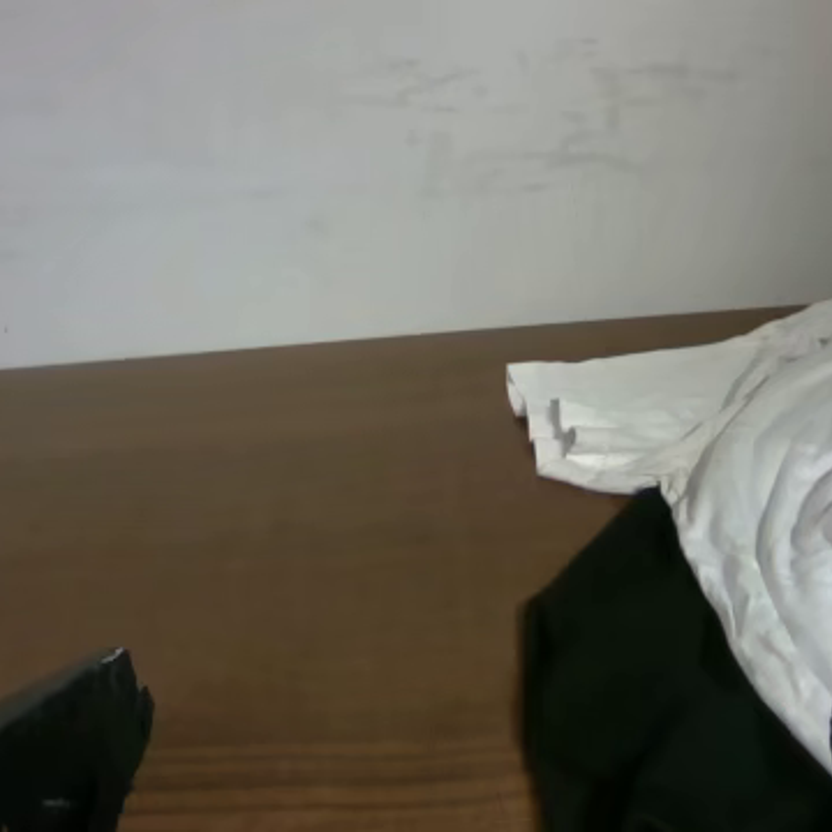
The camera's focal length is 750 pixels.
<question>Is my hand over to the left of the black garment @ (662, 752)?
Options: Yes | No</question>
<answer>Yes</answer>
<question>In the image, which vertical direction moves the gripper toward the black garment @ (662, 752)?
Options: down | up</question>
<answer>down</answer>
